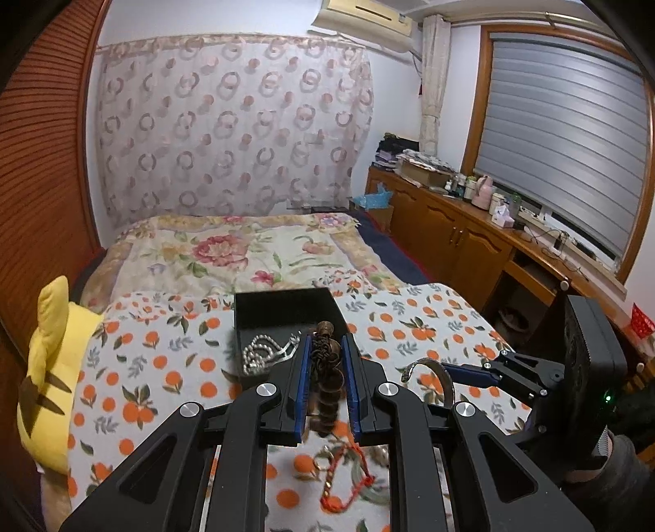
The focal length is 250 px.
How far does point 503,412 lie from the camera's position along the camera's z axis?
0.256m

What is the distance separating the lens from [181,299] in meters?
0.617

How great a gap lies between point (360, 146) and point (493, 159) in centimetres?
116.7

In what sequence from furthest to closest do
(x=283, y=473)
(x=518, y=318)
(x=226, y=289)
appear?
(x=518, y=318), (x=226, y=289), (x=283, y=473)

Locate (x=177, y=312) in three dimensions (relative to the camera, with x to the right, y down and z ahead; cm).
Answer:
(-40.9, 9.1, 59.7)

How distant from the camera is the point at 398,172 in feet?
6.250

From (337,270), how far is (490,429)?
97.1 cm

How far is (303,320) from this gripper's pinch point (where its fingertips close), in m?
0.233

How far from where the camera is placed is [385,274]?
1041 mm

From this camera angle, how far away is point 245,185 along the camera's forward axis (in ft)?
6.182

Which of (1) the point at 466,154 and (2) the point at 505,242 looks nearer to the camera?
(2) the point at 505,242

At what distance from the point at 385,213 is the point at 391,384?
1985 mm

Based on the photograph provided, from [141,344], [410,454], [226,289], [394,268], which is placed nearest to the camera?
[410,454]

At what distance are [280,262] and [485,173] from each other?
1.731 meters

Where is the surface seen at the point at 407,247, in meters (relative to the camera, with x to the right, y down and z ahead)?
(0.626, -0.244, 1.897)

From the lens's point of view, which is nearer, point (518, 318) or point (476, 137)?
point (518, 318)

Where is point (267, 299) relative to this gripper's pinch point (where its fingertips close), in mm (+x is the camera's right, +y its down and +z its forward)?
(-80, -7, 197)

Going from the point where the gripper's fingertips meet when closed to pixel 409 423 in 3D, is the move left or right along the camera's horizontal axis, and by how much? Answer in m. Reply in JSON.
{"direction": "right", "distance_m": 0.024}

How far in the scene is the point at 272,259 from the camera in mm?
1036

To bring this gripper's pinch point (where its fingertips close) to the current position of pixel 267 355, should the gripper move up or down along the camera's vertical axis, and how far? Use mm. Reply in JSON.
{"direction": "down", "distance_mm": 61}

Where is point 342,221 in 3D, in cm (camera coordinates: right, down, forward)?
(9.1, -34.1, 147.4)

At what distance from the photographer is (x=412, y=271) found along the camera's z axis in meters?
1.094

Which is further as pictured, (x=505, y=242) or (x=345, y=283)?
(x=505, y=242)

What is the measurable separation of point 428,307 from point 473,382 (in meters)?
0.267

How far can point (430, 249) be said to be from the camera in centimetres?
167.4

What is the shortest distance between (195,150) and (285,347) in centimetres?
189.2

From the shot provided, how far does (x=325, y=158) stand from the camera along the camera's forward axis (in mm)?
1991
